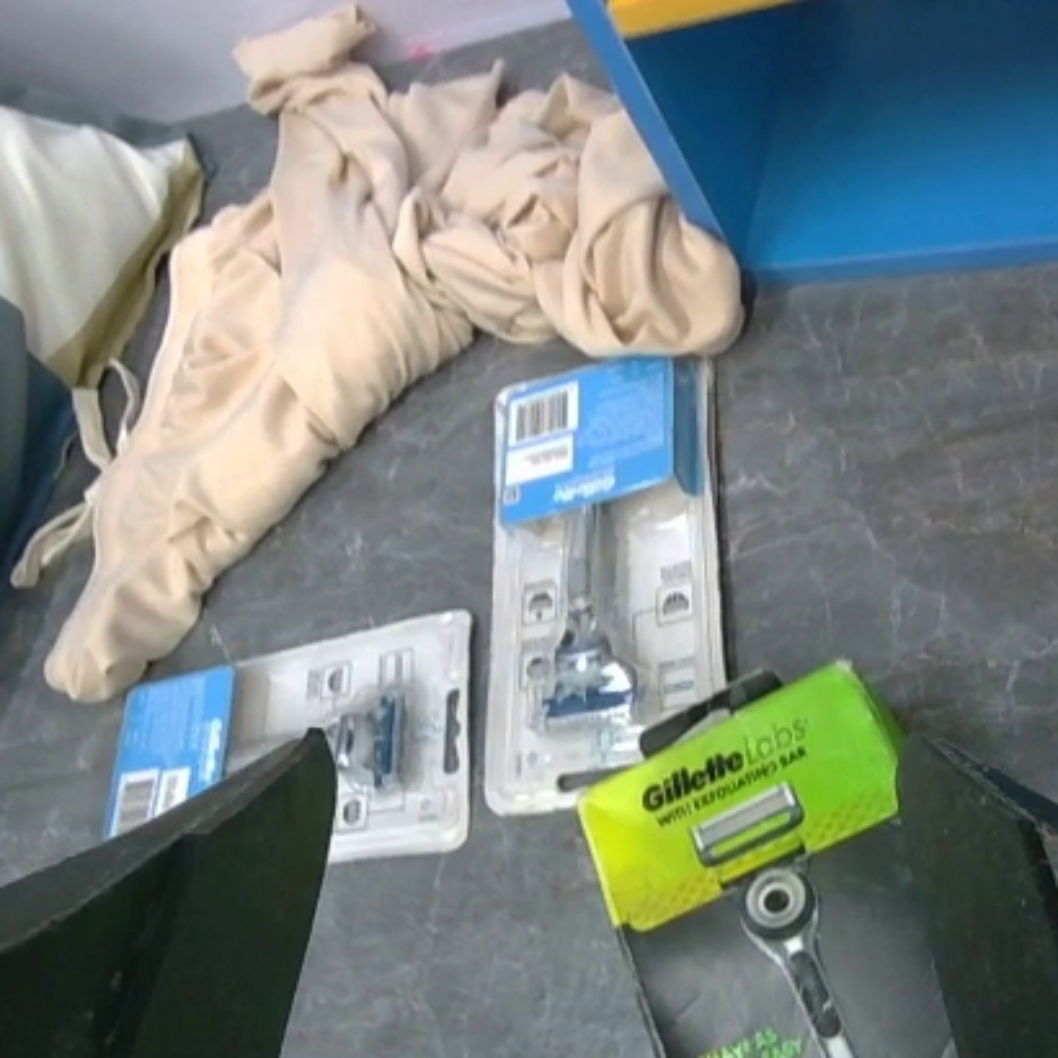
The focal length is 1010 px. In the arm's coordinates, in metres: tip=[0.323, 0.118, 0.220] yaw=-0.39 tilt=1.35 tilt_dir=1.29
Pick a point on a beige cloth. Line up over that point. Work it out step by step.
Beige cloth: at (429, 212)
Going straight down, the gripper lands at: (858, 922)
Gap right in the picture ≈ -0.165 m
Gap up in the picture ≈ 0.340 m
Picture right, in the arm's axes = (cos(yaw), sin(yaw)) = (cos(-0.39), sin(-0.39)) = (0.925, -0.380)
Picture up, in the arm's axes = (-sin(yaw), cos(yaw)) = (0.380, 0.925)
Move = gap right × picture right + gap up × picture up = -0.165 × (0.925, -0.380) + 0.340 × (0.380, 0.925) = (-0.023, 0.377) m
Target = tip + move = (0.323, 0.118) + (-0.023, 0.377) = (0.300, 0.495) m
Length of the move = √((-0.023)² + 0.377²) = 0.378 m
Lined up already (within 0.02 m)? 0.378 ≥ 0.02, so no
